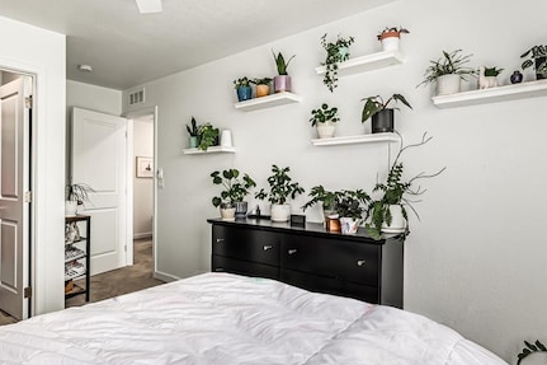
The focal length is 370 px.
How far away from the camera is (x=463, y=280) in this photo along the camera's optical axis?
7.53 feet

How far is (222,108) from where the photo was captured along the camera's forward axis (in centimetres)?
386

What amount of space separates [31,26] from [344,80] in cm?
262

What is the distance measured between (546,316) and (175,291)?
1.99 m

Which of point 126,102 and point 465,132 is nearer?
point 465,132

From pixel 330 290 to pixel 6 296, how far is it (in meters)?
3.06

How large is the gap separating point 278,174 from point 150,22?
5.26 feet

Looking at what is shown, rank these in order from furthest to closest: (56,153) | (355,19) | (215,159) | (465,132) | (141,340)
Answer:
(215,159) → (56,153) → (355,19) → (465,132) → (141,340)

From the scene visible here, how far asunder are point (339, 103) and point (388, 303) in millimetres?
1513

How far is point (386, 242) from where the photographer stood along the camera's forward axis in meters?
2.30

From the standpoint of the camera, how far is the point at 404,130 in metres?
2.56

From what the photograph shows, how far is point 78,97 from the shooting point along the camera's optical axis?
15.7 ft

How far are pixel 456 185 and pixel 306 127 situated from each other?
1293 mm

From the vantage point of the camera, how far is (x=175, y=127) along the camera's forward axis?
4.39 meters

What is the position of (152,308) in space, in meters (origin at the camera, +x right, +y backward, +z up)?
(-0.48, -1.51, -0.50)

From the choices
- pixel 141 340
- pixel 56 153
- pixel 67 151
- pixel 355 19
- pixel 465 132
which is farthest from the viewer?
pixel 67 151

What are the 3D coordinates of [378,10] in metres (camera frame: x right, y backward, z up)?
(0.77, -2.69, 1.25)

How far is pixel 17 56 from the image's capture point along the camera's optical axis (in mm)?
3106

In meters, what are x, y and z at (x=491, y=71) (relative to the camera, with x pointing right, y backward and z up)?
(1.27, -2.11, 0.64)

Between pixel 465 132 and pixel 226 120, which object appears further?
pixel 226 120

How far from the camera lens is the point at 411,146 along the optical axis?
8.26 feet

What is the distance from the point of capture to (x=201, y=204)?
409cm

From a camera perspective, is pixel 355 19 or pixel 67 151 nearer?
pixel 355 19
